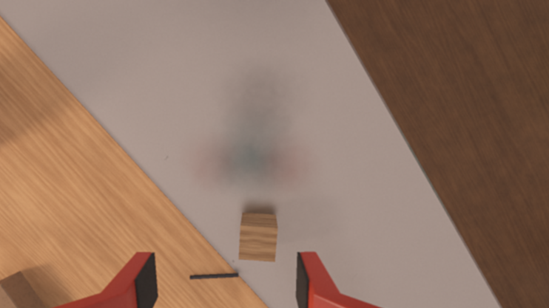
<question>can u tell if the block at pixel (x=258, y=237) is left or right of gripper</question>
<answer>Right, that's it.</answer>
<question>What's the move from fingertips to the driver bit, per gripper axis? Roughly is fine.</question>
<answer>The fingertips need to go 17 mm left, 60 mm down and 101 mm forward.</answer>
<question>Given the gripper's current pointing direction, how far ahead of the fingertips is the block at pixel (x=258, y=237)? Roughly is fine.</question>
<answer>78 mm or so.</answer>
